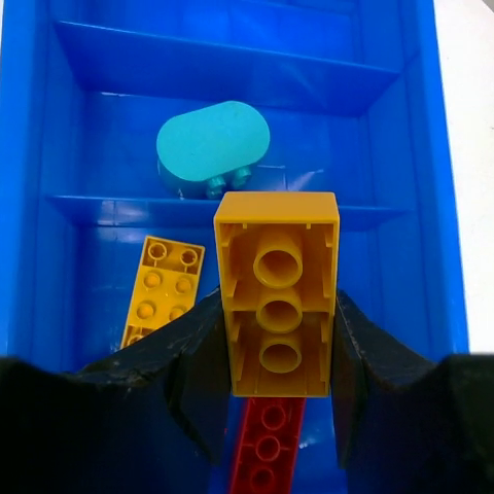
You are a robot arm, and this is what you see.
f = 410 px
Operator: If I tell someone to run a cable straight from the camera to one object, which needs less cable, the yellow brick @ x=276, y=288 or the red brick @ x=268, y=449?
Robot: The yellow brick.
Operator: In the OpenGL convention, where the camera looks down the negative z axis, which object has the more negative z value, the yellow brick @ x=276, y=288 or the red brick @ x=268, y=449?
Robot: The red brick.
